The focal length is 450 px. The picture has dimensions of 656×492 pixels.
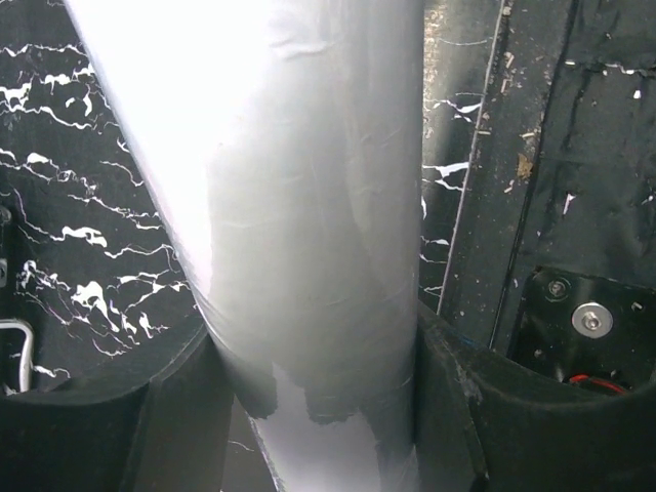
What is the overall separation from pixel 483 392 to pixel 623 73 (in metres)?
0.236

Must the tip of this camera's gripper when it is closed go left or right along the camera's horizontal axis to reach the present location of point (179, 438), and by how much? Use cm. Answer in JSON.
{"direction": "left", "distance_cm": 2.6}

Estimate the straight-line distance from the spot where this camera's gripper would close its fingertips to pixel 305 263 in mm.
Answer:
71

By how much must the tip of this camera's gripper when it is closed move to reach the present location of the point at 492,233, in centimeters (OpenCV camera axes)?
(10.1, -2.7, 11.7)

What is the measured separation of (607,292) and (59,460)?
26.8 centimetres

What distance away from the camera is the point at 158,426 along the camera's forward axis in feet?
0.243

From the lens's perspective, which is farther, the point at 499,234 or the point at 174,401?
the point at 499,234

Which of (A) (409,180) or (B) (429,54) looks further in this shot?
(B) (429,54)

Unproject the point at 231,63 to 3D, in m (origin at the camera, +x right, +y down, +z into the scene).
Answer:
(-0.013, -0.025, 0.062)

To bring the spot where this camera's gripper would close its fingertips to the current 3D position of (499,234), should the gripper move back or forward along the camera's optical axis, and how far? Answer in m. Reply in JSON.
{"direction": "forward", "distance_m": 0.116}

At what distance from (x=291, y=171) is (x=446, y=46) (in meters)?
0.229

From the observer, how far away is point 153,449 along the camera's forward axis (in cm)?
7.2

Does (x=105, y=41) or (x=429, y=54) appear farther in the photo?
(x=429, y=54)

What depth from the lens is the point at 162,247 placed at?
35.1 cm

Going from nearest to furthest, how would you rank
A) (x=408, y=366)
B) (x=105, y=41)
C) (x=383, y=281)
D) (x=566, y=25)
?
(x=105, y=41)
(x=383, y=281)
(x=408, y=366)
(x=566, y=25)

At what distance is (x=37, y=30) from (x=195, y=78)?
41.3 cm

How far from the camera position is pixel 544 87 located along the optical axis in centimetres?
24.9

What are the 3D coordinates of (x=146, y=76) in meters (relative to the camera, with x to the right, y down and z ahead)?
(-0.027, -0.025, 0.065)

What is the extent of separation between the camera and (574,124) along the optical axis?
0.245 m

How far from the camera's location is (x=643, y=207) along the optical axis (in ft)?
0.768

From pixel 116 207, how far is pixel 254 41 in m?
0.344

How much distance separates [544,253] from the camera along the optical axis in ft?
0.844

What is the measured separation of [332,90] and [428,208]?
21.8cm

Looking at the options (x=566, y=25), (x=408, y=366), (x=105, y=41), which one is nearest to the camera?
(x=105, y=41)

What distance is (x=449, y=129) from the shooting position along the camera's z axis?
26.4cm

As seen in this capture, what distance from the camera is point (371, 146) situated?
0.238 ft

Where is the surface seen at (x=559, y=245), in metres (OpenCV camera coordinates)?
(0.133, 0.000, 0.254)
